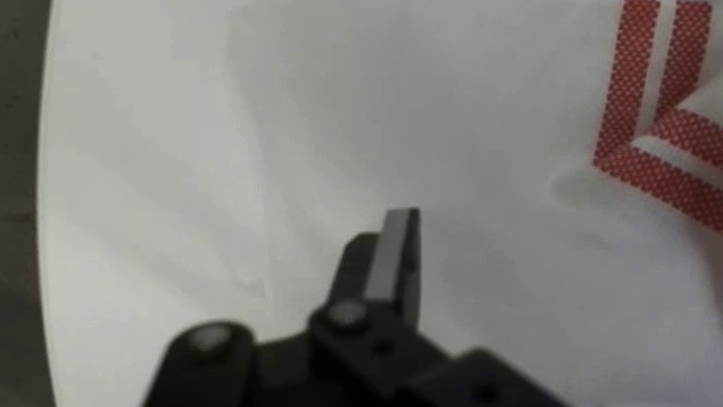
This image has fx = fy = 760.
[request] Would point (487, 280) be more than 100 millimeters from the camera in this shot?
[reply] Yep.
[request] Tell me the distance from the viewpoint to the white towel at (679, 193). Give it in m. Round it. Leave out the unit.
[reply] 0.18
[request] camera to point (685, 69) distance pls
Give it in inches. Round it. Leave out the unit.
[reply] 7
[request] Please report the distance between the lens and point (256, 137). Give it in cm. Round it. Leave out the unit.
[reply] 21
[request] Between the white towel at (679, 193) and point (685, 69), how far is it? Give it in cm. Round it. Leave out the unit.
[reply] 3
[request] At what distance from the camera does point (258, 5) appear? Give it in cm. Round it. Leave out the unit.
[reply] 20
